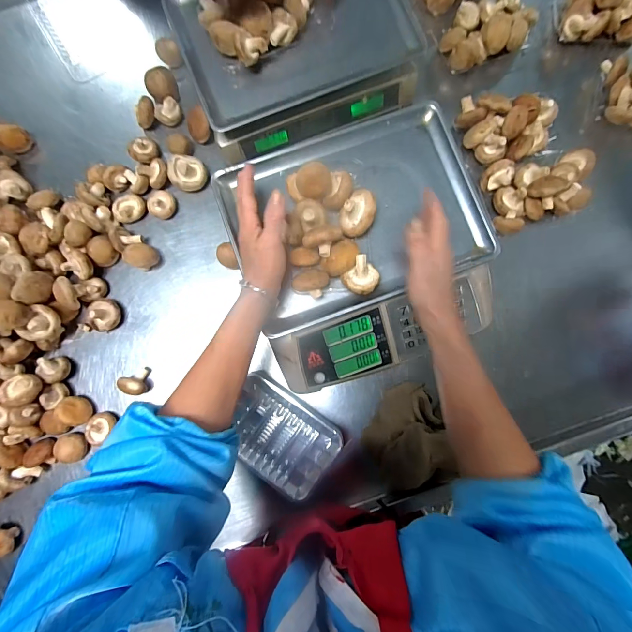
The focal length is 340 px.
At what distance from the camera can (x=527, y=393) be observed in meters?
0.556

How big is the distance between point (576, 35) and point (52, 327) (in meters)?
0.989

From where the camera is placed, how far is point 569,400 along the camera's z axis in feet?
1.811

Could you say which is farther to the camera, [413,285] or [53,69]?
[53,69]

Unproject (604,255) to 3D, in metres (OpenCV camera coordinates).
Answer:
(0.483, -0.102, 0.578)

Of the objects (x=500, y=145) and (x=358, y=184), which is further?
(x=500, y=145)

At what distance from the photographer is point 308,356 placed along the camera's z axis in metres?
0.510

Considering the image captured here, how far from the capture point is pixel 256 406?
0.531 metres

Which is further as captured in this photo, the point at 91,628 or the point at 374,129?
the point at 374,129

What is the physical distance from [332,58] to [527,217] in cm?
39.9

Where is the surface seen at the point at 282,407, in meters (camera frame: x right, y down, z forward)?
(-0.052, 0.142, 0.533)

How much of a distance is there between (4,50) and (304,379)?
0.783 metres

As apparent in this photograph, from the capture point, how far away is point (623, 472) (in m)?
1.256

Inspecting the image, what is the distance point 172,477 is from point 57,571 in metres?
0.085

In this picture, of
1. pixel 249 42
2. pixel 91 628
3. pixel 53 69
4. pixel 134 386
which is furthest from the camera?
pixel 53 69

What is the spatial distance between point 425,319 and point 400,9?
1.536ft

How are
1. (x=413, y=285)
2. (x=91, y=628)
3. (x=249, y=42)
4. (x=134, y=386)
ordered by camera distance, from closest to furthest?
(x=91, y=628)
(x=413, y=285)
(x=249, y=42)
(x=134, y=386)

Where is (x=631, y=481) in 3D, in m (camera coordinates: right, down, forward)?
(1.143, 0.598, 1.248)

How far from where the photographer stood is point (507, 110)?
21.63 inches

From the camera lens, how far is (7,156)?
60.6 centimetres

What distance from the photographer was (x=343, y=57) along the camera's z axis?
509 mm

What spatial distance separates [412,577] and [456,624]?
0.142 feet

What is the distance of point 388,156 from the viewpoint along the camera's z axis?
0.488 metres
